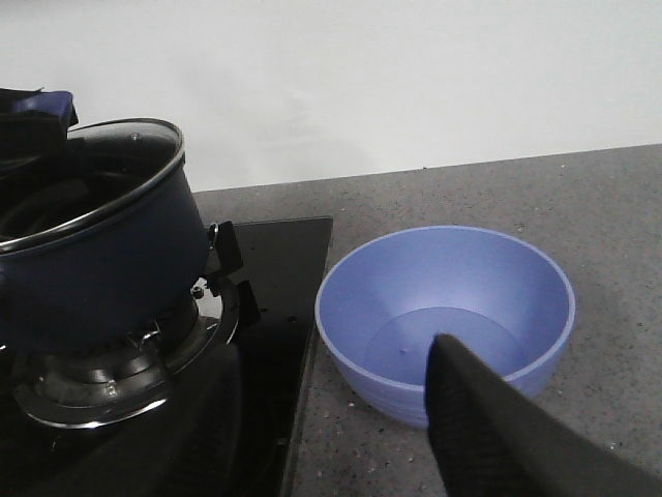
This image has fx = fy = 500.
(1) which way would the lighter blue bowl at (x=479, y=285) have to go, left or right, to be in the middle of the frame horizontally?
Solution: left
(2) Horizontal direction for moving the lighter blue bowl at (x=479, y=285) to the pot at (x=104, y=242)? (left/right)
Solution: left
(3) relative to the lid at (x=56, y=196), is the lighter blue bowl at (x=479, y=285) left or right in the picture?
Solution: right
(4) If you start at the lighter blue bowl at (x=479, y=285) and move toward the lid in the picture, do you go down or up?
Solution: up
